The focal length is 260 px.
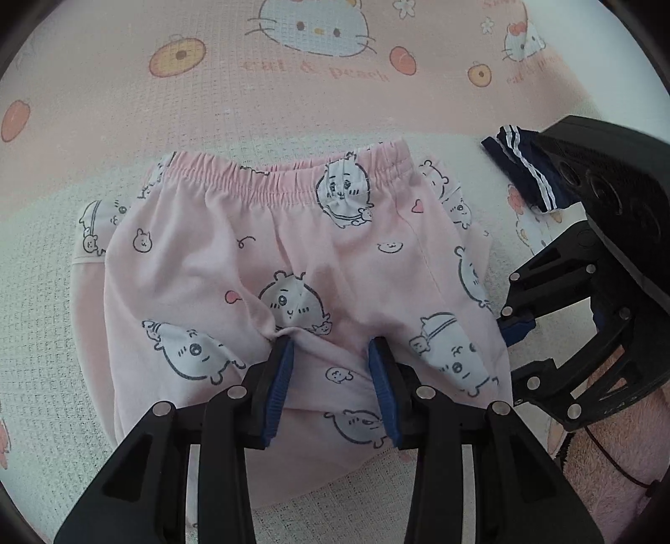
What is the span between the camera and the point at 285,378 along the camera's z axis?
0.10 m

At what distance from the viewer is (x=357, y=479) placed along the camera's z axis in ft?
0.33

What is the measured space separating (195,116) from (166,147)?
0.137 ft

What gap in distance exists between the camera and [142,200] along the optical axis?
118 millimetres

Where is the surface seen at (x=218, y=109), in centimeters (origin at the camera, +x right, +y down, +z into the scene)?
(-9.3, -14.0, 16.6)

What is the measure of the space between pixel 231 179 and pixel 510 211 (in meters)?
0.26

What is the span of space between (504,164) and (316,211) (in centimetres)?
26.7

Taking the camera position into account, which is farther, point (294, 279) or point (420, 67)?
point (420, 67)

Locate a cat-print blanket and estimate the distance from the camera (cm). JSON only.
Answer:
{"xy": [210, 105], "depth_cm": 16.5}

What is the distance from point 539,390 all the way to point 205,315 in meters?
0.15

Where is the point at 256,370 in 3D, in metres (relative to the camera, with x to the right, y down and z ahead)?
(-0.028, 0.035, 0.091)

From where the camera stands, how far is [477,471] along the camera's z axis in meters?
0.05

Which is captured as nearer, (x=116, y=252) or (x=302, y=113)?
(x=116, y=252)

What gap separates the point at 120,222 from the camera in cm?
11.3

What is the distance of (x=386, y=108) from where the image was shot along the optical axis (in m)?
0.23

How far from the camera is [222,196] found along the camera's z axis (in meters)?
0.14

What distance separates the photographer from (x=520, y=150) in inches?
9.01

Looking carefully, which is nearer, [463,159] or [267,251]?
[267,251]
